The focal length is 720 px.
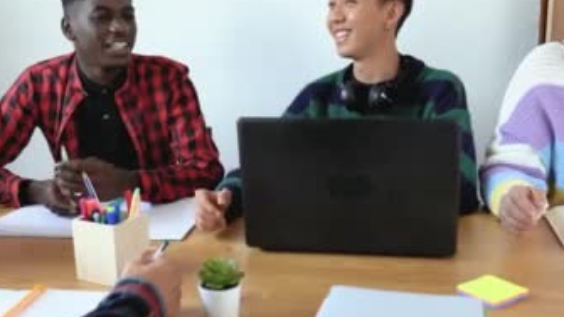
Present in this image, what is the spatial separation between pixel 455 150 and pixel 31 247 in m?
0.73

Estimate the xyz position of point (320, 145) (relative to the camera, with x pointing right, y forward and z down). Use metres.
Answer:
(0.06, 1.08, -0.02)

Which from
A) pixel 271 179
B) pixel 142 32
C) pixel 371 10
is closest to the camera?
pixel 271 179

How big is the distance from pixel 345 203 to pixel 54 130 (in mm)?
1057

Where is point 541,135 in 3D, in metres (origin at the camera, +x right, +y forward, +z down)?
(0.59, 1.62, -0.05)

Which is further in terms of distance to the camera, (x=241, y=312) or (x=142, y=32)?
(x=142, y=32)

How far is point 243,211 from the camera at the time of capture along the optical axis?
1.24 m

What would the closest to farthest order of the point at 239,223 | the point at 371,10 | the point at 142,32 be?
the point at 239,223, the point at 371,10, the point at 142,32

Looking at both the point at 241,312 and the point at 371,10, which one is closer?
the point at 241,312

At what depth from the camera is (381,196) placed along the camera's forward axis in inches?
42.9

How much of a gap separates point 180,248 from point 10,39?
197 centimetres

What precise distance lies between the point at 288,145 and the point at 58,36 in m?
1.98

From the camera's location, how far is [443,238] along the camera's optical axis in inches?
43.3

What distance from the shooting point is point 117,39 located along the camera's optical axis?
6.06 feet

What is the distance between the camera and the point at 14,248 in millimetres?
1229

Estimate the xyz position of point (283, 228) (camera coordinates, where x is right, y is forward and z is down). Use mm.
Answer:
(3, 1142, 112)

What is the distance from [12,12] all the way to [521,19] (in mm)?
1904

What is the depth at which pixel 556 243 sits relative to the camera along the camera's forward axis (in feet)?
3.91

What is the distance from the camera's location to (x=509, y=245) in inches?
46.9

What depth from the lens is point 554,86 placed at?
1623 millimetres

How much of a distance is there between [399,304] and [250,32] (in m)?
1.94

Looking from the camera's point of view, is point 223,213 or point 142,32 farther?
point 142,32

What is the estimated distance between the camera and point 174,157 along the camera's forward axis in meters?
1.93
